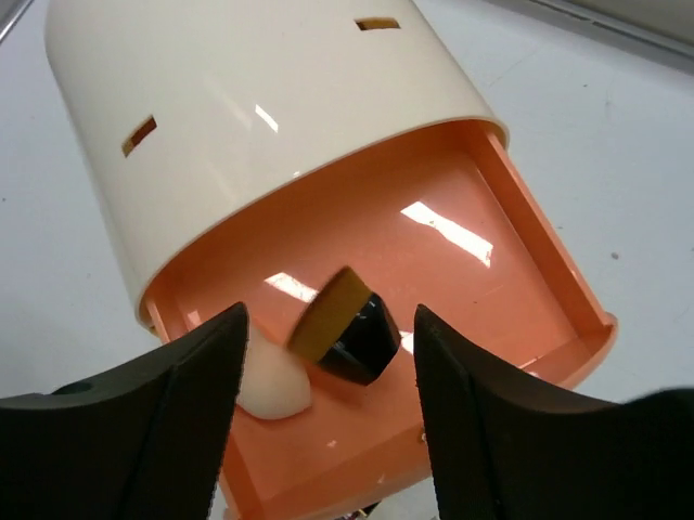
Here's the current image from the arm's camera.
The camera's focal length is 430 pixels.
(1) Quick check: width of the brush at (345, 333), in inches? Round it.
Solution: 2 inches
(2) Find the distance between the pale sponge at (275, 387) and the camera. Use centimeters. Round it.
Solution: 19 centimeters
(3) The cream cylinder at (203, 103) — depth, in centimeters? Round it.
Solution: 17 centimeters
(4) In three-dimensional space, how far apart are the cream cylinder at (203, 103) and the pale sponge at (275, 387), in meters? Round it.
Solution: 0.13 meters
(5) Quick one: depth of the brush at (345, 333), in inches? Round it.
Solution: 7 inches
